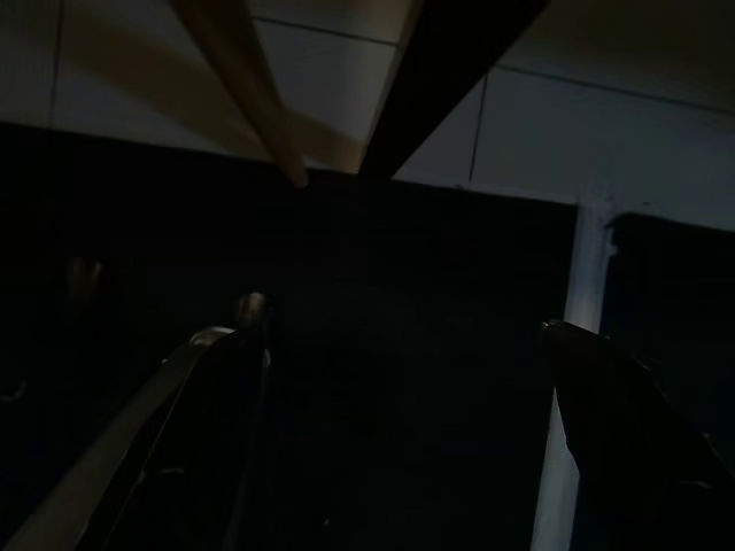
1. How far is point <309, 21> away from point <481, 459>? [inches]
27.4 in
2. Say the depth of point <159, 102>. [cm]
63.1 cm
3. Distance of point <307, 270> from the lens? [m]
0.662 m
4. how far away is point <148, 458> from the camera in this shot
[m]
0.068 m
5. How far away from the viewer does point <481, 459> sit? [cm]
71.2 cm
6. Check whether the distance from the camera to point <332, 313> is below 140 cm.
yes
